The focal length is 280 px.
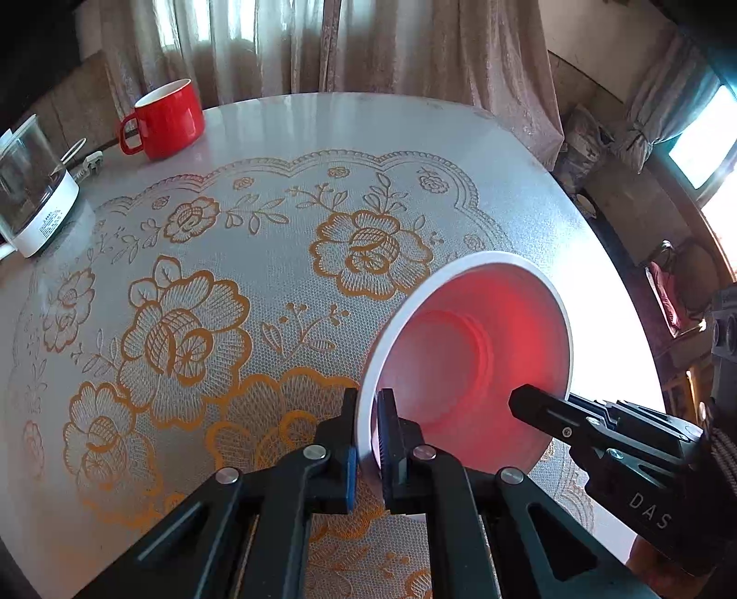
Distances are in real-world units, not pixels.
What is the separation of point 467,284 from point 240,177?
0.779 ft

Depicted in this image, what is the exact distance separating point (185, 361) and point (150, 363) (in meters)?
0.031

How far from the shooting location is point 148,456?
0.128 meters

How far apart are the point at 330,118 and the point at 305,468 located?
15.08 inches

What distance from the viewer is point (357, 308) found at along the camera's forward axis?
0.190 m

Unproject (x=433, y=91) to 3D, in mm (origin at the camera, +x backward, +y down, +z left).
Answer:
(-1008, -1121, -328)

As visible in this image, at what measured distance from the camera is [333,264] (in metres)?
0.202

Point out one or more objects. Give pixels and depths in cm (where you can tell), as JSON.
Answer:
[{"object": "bowl", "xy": [475, 364], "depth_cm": 15.4}, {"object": "glass kettle", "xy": [28, 194]}, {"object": "round table", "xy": [415, 152], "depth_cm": 28.1}, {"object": "red mug", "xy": [168, 118], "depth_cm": 20.2}]

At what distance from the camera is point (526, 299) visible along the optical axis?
0.404ft

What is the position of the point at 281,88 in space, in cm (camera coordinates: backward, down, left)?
(-100.9, -116.4, 42.2)

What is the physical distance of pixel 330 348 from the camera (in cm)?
17.6

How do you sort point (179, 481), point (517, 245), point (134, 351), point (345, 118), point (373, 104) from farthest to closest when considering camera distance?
point (373, 104), point (345, 118), point (517, 245), point (134, 351), point (179, 481)

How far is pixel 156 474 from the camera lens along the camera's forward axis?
12.4cm

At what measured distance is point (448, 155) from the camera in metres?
0.290

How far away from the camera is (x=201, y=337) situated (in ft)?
0.548

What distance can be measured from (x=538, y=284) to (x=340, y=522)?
163 millimetres

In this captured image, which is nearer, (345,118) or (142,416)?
(142,416)
